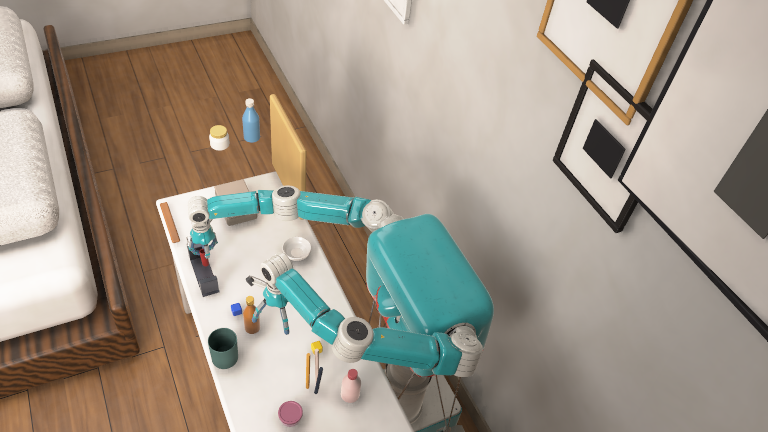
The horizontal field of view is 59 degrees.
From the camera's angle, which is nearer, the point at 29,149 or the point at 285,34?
the point at 29,149

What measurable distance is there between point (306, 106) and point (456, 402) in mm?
2057

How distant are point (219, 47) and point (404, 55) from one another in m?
2.310

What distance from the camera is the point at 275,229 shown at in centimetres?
257.5

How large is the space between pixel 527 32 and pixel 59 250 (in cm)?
196.1

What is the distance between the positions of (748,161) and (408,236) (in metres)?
0.988

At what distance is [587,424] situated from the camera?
211.2 cm

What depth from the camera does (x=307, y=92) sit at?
3.911m

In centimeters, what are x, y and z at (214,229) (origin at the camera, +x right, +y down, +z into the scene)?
(-64.1, 5.1, 254.6)

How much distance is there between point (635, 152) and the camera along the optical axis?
1581 mm

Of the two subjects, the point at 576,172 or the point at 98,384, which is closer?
the point at 576,172

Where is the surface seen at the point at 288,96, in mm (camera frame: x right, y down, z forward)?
(-604, -756, 4260)

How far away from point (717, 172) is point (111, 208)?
2.986 m

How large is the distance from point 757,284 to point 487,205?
1.055 metres

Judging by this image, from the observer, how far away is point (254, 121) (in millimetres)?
2806

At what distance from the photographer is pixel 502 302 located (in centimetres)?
241.4

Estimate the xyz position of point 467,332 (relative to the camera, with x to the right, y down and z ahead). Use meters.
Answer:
(0.231, 0.323, 1.865)

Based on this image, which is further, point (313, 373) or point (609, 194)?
point (313, 373)

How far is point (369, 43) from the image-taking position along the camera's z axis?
9.534 ft

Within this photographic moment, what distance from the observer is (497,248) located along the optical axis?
7.698ft

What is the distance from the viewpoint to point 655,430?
1.816 meters

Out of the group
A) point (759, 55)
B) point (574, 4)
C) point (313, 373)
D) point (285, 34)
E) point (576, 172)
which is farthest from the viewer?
point (285, 34)

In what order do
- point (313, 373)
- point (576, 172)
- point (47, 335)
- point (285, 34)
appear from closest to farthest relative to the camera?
1. point (576, 172)
2. point (313, 373)
3. point (47, 335)
4. point (285, 34)
